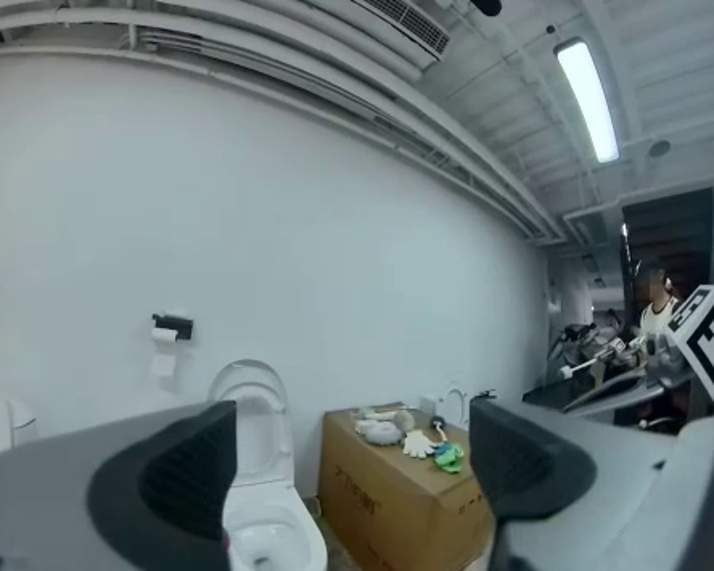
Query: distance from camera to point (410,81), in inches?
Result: The distance from the camera to point (410,81) is 46.9 in.
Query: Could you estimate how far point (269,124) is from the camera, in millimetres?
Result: The estimated depth of point (269,124) from the camera is 1271 mm.
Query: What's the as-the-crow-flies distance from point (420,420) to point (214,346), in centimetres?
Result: Going straight from point (420,420) to point (214,346) covers 111.1 cm.
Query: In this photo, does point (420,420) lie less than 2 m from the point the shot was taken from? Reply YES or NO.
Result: YES
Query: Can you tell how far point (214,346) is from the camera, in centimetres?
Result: In camera coordinates, point (214,346) has a depth of 102.7 cm.
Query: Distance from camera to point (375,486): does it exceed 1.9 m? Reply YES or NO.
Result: NO
